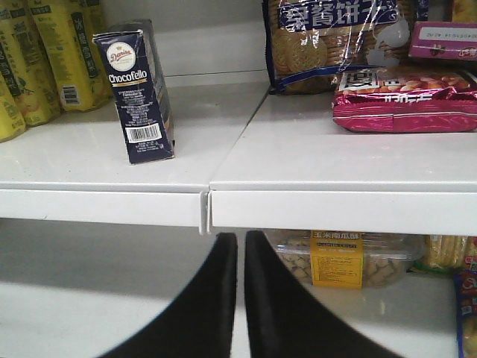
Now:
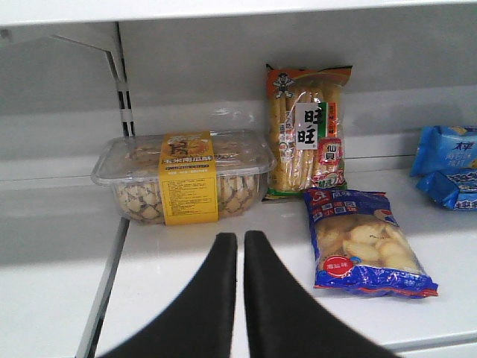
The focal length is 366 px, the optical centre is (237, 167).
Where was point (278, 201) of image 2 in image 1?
[424, 275]
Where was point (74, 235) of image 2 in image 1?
hidden
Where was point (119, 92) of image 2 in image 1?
hidden
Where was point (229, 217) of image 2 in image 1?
[372, 287]
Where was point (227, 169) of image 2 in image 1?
[374, 252]
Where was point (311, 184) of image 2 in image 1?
[462, 265]
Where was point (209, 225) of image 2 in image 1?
[352, 292]
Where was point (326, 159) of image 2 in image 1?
out of view
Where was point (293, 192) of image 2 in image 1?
[441, 270]
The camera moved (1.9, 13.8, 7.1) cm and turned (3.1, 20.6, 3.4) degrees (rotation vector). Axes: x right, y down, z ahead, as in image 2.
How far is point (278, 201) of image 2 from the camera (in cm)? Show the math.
Same point in image 1: (424, 275)
Lens distortion: small
With the camera's turn undone = (424, 275) rotated by (-3.1, -20.6, -3.4) degrees = (286, 277)
Shift in y = 277 - 201 = 76 px
Pixels from centre = 277 - 167 = 110 px
Depth = (focal length * move down - pixels from centre * move ahead) / shift = (366 * 13.8 - 110 * 7.1) / 76 = (5050.8 - 781) / 76 = 4269.8 / 76 = 56.2 cm
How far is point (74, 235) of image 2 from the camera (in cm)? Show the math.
Same point in image 1: hidden, so can't triangulate
Depth by eye ≈ 51.0 cm
